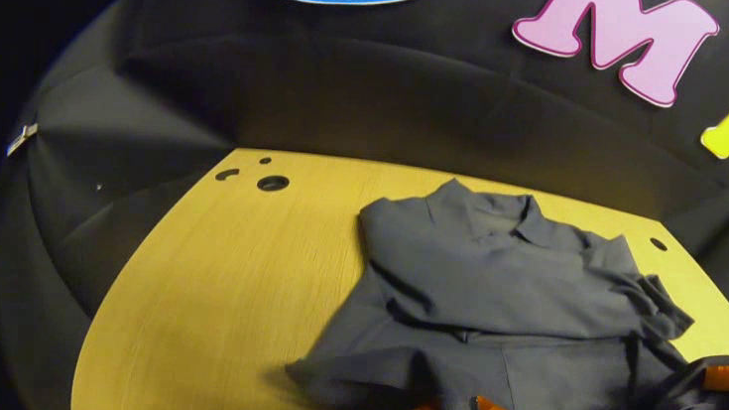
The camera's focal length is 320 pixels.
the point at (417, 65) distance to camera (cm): 45
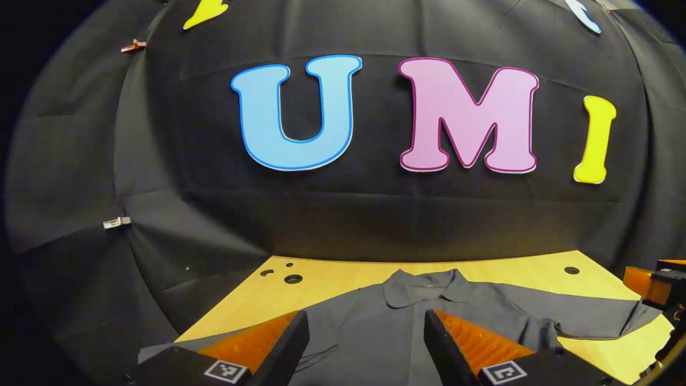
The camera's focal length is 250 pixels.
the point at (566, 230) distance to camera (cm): 54
